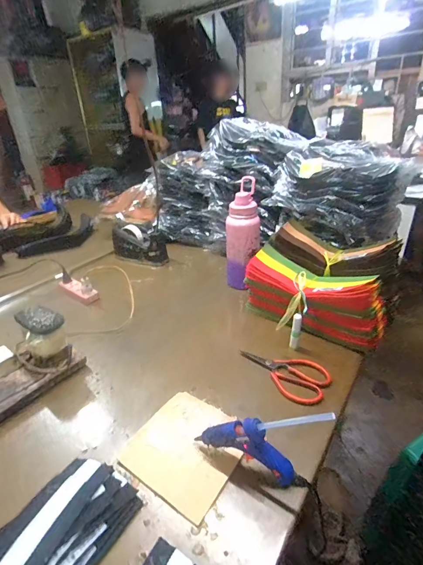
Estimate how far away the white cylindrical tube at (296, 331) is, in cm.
66.0
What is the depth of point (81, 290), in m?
0.893
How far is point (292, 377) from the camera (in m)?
0.607
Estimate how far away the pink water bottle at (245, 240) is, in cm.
87.2
